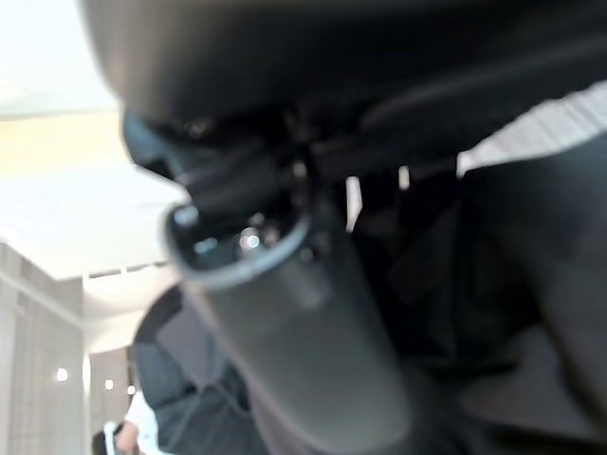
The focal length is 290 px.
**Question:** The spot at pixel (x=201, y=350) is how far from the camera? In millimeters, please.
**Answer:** about 102 millimeters

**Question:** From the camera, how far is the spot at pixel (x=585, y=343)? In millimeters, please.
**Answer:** about 84 millimeters

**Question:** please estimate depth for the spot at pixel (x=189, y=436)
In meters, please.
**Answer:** about 0.098 meters

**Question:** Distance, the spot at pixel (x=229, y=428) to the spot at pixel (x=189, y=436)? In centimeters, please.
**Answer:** about 1.3 centimeters

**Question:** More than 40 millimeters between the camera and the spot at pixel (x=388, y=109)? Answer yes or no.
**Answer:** yes

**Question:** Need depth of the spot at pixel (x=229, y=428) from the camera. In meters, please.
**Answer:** about 0.099 meters

